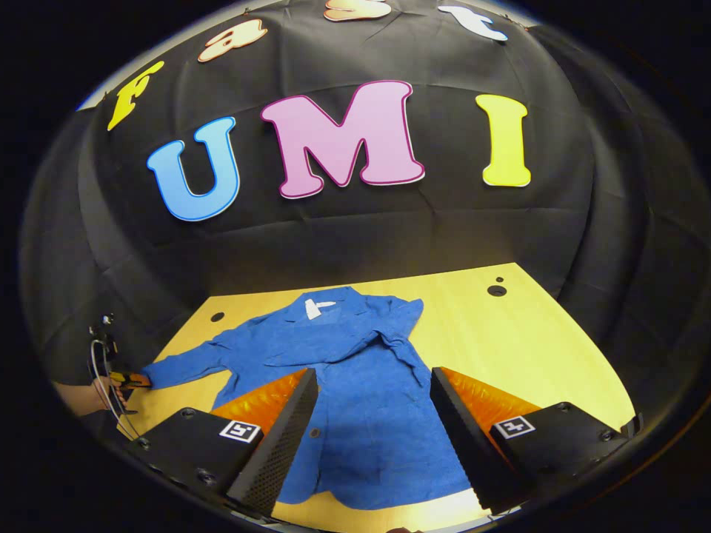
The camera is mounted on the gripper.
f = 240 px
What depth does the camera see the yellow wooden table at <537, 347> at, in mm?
approx. 353 mm
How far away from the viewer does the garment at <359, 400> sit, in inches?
approx. 13.5 in
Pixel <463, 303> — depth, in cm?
approx. 54.8 cm
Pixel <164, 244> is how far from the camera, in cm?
approx. 64.5 cm
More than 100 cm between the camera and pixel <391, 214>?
no
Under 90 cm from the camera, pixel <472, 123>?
yes
